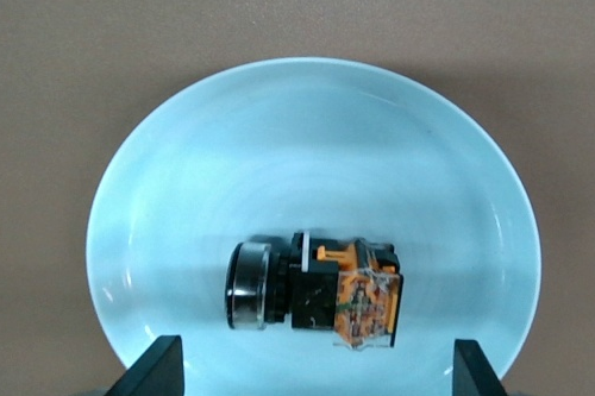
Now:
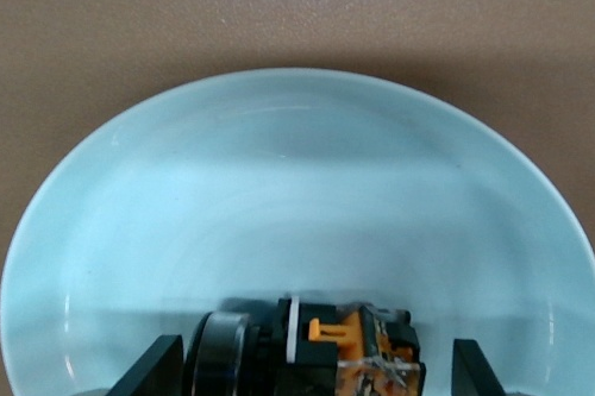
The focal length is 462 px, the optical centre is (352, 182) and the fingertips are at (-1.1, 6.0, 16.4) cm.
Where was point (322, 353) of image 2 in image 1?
[327, 268]
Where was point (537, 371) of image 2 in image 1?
[491, 292]
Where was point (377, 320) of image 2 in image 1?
[369, 250]
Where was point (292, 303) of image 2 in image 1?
[304, 235]
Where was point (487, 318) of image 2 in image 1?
[453, 252]
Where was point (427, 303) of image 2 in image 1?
[408, 240]
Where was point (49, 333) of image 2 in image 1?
[117, 260]
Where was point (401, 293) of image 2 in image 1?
[388, 231]
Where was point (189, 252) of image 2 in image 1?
[225, 199]
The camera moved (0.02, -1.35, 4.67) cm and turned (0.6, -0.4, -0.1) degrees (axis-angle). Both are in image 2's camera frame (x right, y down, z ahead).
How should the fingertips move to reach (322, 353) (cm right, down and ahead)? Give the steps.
Same point in image 1: (327, 268)
Lens distortion: small
Without the rotation = (327, 268) rotated by (-0.6, 0.4, 0.1) degrees = (330, 273)
Disparity in y = 273 - 353 = -80 px
Pixels from centre = 273 - 182 = 91 px
Depth = (focal length × move down - pixels from centre × move ahead) / disparity = (462 × (-1.35) - 91 × 4.67) / (-80) = (-623.7 - 424.97) / (-80) = -1048.67 / (-80) = 13.1 cm
Right of the camera = (x - centre x) × depth / focal length = (322 - 352) × 13.1 / 462 = -0.9 cm
Down from the camera = (y - centre y) × depth / focal length = (353 - 182) × 13.1 / 462 = 4.8 cm
From the fingertips = (right, down, depth) - fingertips = (-0.9, 4.8, 13.1) - (-1.1, 6.0, 16.4) = (0.2, -1.2, -3.3) cm
If I closed now, would that point be between the fingertips? maybe
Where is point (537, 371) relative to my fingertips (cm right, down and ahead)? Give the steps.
Same point in image 1: (491, 292)
Lens distortion: small
Without the rotation = (491, 292) rotated by (-0.6, 0.4, 0.1) degrees = (495, 298)
Disparity in y = 298 - 371 = -73 px
Pixels from centre = 298 - 182 = 116 px
Depth = (focal length × move down - pixels from centre × move ahead) / disparity = (462 × (-1.35) - 116 × 4.67) / (-73) = (-623.7 - 541.72) / (-73) = -1165.42 / (-73) = 16.0 cm
Right of the camera = (x - centre x) × depth / focal length = (537 - 352) × 16.0 / 462 = 6.4 cm
Down from the camera = (y - centre y) × depth / focal length = (371 - 182) × 16.0 / 462 = 6.5 cm
From the fingertips = (right, down, depth) - fingertips = (6.4, 6.5, 16.0) - (-1.1, 6.0, 16.4) = (7.5, 0.5, -0.4) cm
If I closed now, would that point be between the fingertips? no
